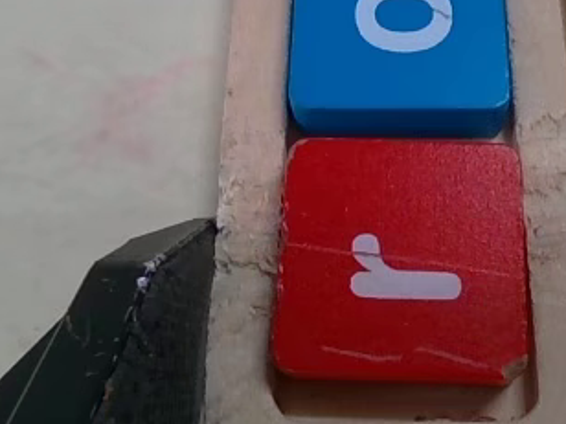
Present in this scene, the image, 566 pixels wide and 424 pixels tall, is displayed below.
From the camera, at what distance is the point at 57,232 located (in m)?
0.108

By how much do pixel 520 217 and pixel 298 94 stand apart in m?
0.035

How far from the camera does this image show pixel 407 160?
0.096 m

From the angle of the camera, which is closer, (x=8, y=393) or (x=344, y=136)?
(x=8, y=393)

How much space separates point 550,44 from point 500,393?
5.4 cm

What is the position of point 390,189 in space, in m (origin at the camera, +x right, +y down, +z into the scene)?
(0.014, -0.003, 0.095)

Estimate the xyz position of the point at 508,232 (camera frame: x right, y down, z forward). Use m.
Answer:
(0.029, 0.003, 0.091)

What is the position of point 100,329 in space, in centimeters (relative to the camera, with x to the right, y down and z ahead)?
(-1.8, 1.2, 7.4)

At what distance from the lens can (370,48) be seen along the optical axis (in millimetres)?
103

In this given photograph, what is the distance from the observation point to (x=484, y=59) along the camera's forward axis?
10.0 centimetres

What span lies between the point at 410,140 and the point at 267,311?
31 millimetres

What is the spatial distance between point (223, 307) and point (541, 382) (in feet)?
0.140

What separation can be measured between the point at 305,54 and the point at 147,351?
0.049 m

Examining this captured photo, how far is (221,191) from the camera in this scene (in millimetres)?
104

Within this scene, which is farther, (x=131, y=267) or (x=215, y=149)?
(x=215, y=149)

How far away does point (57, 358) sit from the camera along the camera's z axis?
0.071 meters

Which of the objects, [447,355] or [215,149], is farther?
[215,149]

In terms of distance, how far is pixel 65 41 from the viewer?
12.0cm

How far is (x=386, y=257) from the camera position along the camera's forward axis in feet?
0.299

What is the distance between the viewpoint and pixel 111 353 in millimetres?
71
